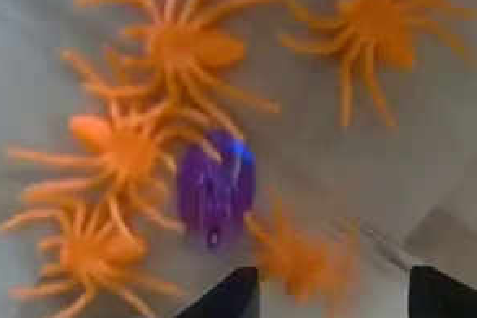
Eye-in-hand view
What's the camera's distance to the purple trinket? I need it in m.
I'd say 0.10 m.

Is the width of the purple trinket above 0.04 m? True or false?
false

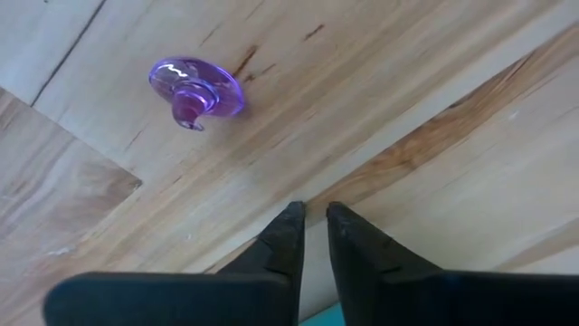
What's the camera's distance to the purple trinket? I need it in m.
I'd say 0.07 m.

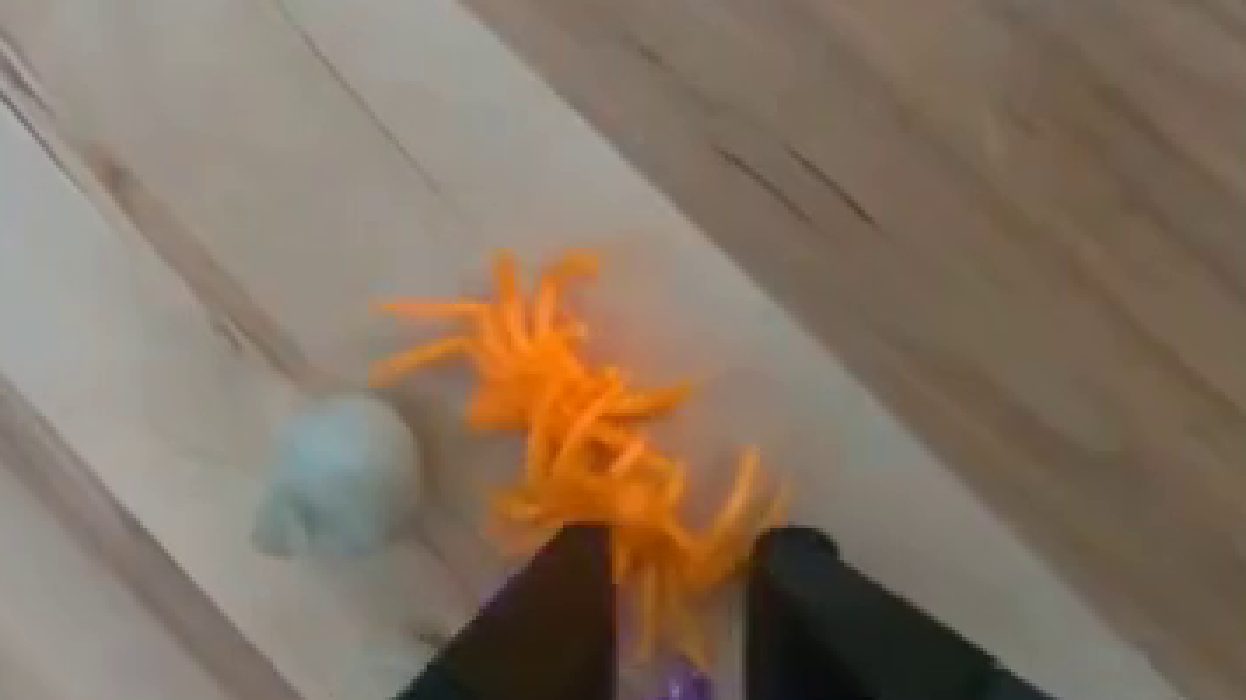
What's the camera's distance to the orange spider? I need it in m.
I'd say 0.11 m.

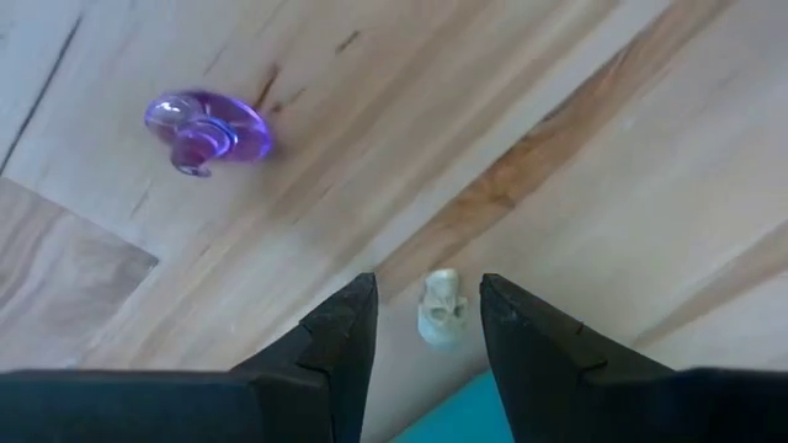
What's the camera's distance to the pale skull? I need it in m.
I'd say 0.12 m.

